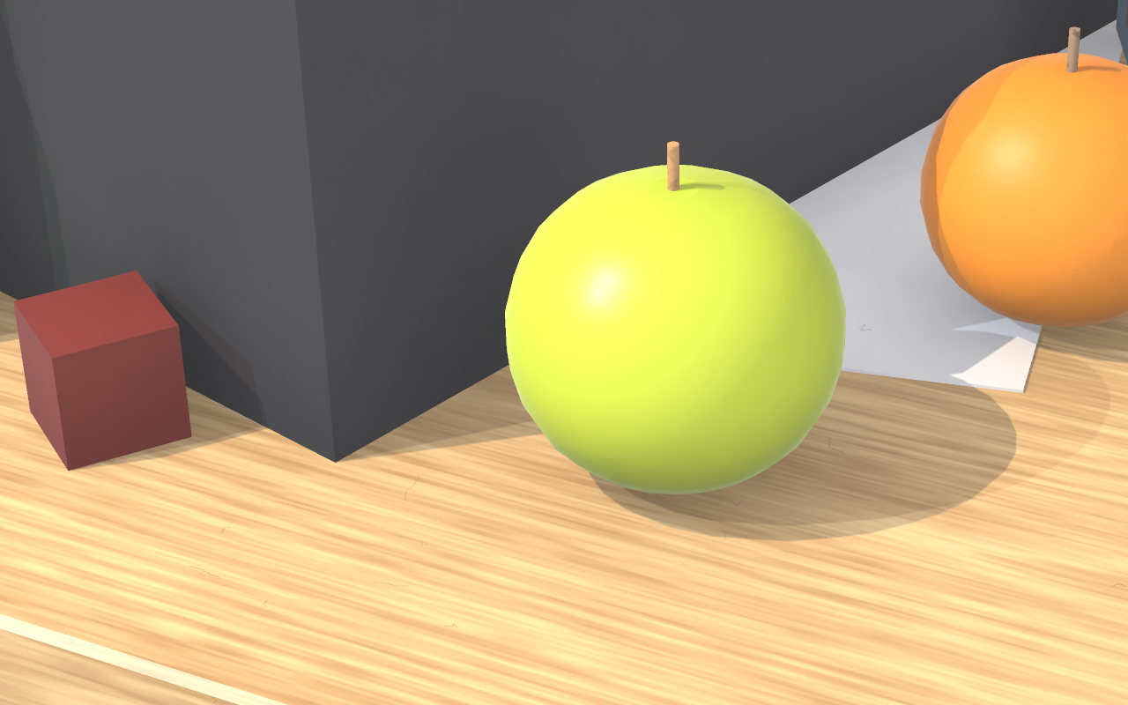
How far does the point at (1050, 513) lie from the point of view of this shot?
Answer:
570 mm
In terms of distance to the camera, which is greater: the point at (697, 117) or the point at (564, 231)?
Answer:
the point at (697, 117)
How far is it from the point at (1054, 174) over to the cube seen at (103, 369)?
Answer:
214 mm
